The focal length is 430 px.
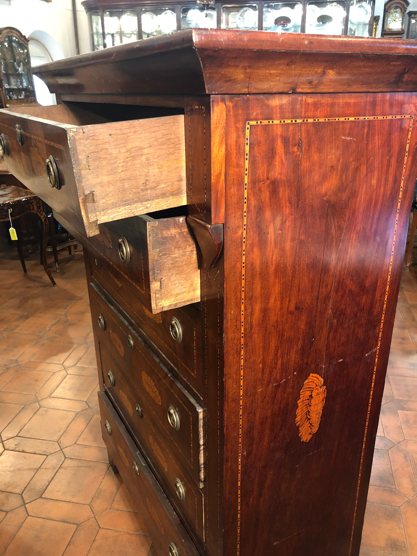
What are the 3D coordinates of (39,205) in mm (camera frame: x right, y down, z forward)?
(-1607, -693, 4121)

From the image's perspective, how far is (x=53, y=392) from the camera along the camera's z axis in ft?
9.15

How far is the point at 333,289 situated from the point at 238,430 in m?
0.41

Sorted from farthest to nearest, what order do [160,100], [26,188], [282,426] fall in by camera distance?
1. [26,188]
2. [282,426]
3. [160,100]

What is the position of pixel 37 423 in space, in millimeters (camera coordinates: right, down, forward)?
(-993, 848, 2523)

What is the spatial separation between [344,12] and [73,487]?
699 cm

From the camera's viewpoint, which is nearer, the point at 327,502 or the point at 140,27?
the point at 327,502

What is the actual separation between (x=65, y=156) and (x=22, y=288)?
3.84 m

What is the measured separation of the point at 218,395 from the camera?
98 cm

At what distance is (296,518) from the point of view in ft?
4.24

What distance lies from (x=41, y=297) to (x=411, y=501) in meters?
3.36

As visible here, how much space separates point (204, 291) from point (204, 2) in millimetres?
5687

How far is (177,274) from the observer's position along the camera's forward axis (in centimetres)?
88

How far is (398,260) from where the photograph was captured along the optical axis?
115 cm

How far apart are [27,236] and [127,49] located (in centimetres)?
502

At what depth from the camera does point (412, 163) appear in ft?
3.38

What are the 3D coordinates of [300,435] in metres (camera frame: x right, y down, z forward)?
(0.25, 0.43, 1.18)

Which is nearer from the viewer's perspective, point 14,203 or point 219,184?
point 219,184

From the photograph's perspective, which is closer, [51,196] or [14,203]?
[51,196]

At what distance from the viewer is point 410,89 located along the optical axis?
930 mm

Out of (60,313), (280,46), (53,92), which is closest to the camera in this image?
(280,46)

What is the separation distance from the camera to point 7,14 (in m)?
5.87

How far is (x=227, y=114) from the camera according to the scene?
741 millimetres
